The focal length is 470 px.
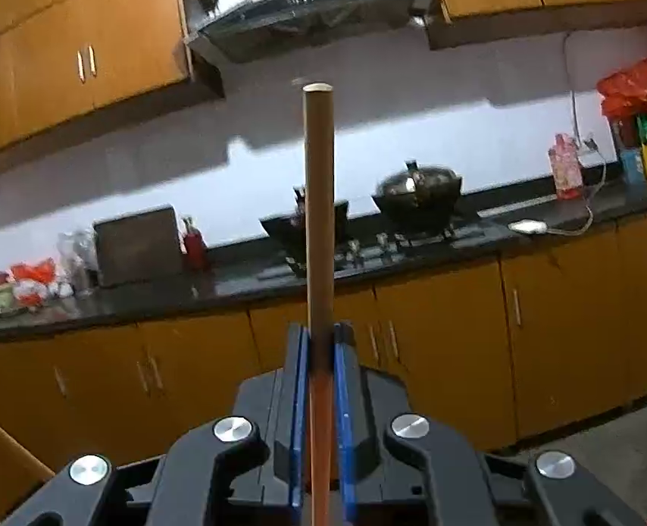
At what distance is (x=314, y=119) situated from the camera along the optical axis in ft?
0.297

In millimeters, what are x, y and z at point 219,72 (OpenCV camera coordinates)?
(-448, -807, 1847)

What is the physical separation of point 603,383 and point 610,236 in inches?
19.73

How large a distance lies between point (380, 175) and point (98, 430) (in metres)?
1.498

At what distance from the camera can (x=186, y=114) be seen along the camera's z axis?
6.287 feet

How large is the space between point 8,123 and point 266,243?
125.8 cm

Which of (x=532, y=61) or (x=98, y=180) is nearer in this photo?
(x=532, y=61)

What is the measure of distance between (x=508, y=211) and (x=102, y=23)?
174.4cm

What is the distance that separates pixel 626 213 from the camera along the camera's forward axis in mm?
1256

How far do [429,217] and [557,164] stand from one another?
25.95 inches

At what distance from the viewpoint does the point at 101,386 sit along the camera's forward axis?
1497 millimetres

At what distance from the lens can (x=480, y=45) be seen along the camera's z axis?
69.08 inches

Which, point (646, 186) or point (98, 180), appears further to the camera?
point (98, 180)

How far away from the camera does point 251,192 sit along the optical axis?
1.932 metres

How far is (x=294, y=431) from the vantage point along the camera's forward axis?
0.084 metres

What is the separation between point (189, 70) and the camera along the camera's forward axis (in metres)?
1.512

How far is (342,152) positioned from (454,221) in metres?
0.539

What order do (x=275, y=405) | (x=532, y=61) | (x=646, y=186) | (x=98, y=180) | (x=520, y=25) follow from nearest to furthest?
1. (x=275, y=405)
2. (x=646, y=186)
3. (x=520, y=25)
4. (x=532, y=61)
5. (x=98, y=180)

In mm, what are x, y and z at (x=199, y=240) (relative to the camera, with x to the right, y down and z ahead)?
(-520, -89, 1921)

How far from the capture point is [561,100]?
5.749ft

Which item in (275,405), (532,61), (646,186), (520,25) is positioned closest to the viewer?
(275,405)

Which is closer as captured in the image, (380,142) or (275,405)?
(275,405)

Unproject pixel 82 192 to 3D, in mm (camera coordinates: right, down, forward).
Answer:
(-1158, -315, 2015)
